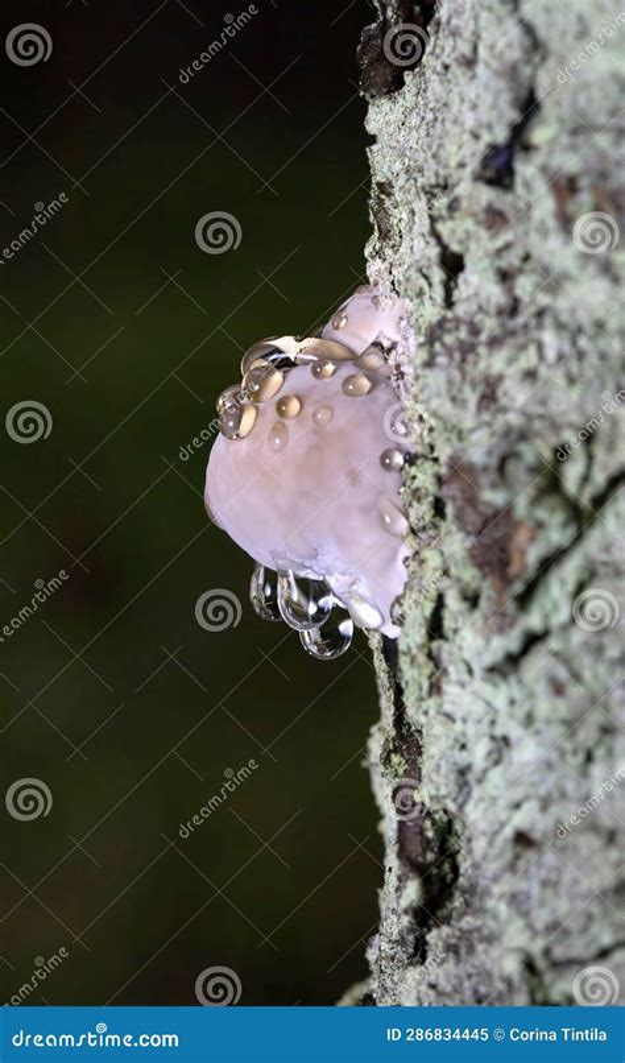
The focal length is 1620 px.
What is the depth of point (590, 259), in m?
0.186
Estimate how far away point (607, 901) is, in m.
0.188
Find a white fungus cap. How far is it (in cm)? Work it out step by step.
Pixel: (326, 471)
Opposite edges: (318, 579), (360, 289)
Span in pixels = √((360 - 318)² + (579 - 289)²) = 293 px
True span ≈ 3.8 cm
Distance from the camera = focal length × true span / span in pixels = 1620 × 3.8 / 293 = 21.0 cm
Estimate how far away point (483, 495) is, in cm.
19.0
